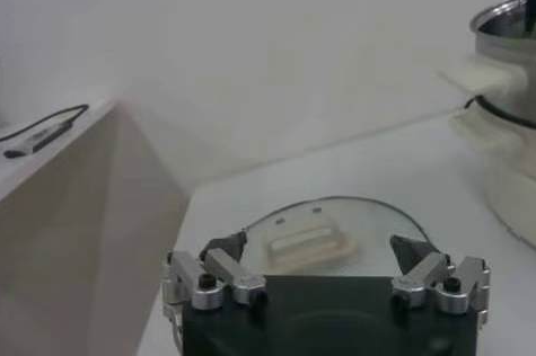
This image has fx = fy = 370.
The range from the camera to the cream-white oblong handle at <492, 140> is 34.6 cm.
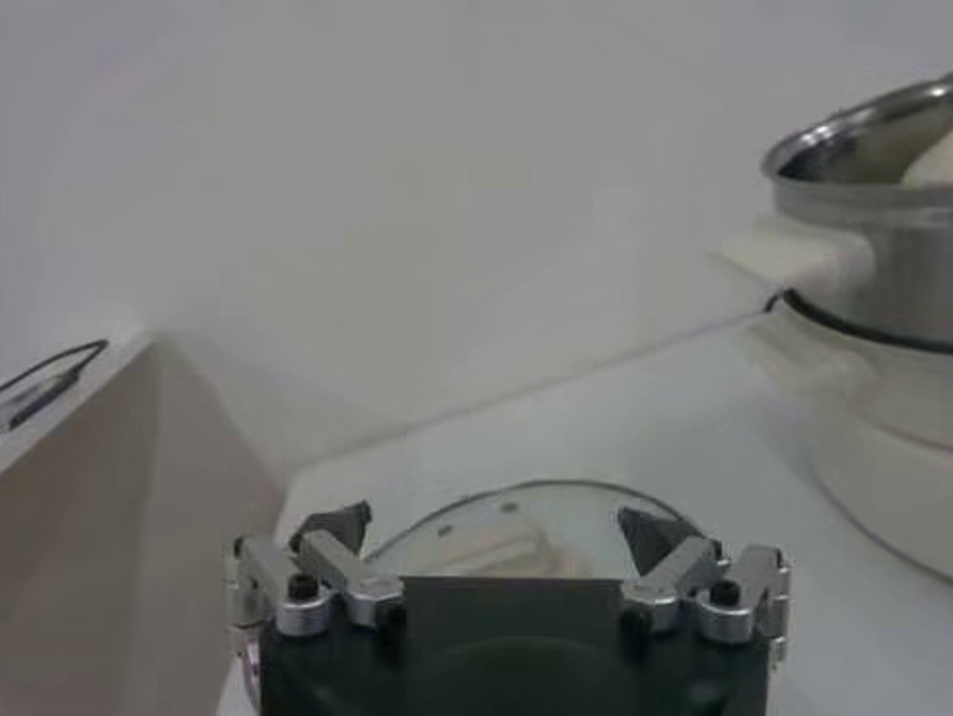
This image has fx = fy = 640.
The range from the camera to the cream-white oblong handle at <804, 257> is 29.6 cm.
